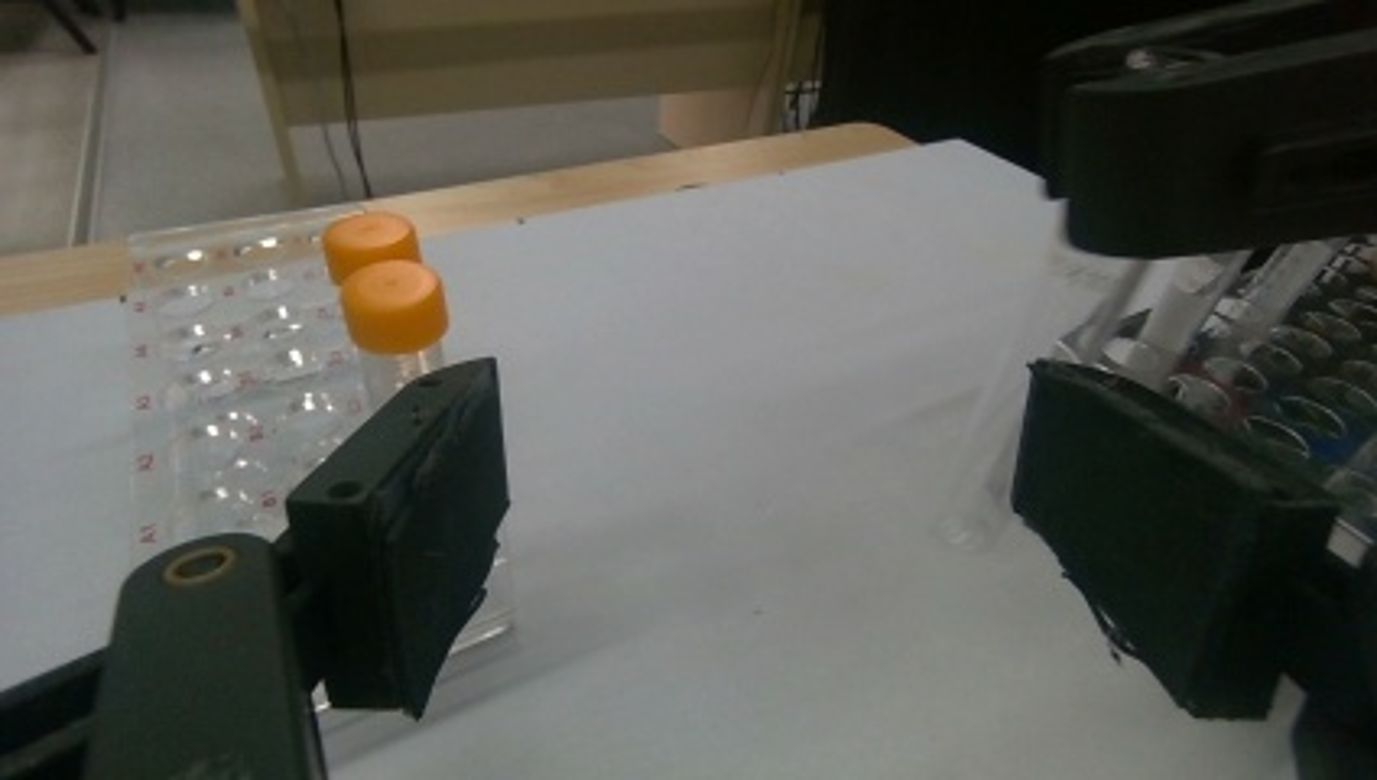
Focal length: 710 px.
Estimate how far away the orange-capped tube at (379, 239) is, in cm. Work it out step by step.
Real size ~ 1.9 cm
Edges: (327, 253), (412, 231)
Size in the image = sqrt((412 - 327)**2 + (253 - 231)**2) = 88 px
Depth = focal length * real size / size in the image = 710 * 1.9 / 88 = 15.3 cm
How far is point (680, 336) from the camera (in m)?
0.35
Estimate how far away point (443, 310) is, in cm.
15.3
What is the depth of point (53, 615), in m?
0.21
